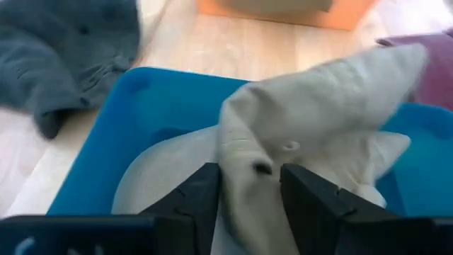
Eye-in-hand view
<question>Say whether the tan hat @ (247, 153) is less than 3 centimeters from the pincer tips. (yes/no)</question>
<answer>yes</answer>
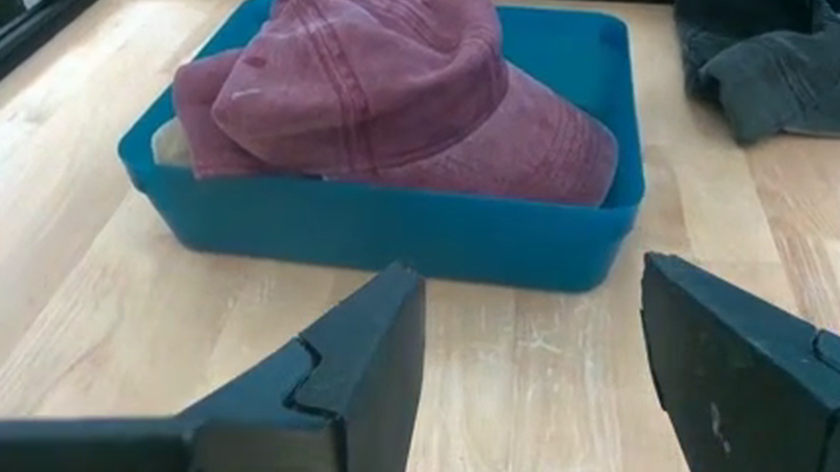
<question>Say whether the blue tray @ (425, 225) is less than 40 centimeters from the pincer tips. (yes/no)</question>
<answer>yes</answer>
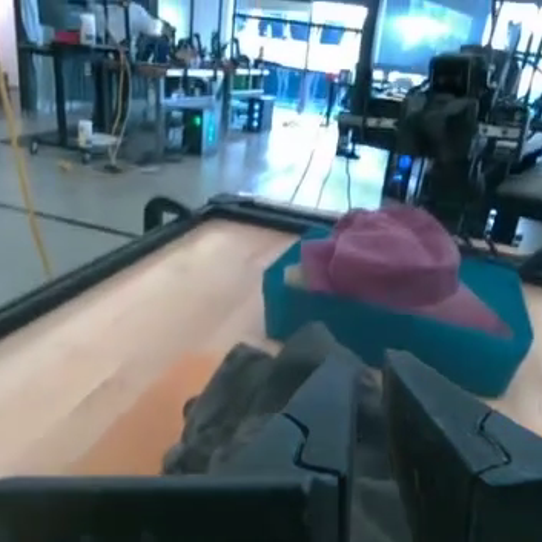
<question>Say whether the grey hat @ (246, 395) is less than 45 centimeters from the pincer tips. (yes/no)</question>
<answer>yes</answer>
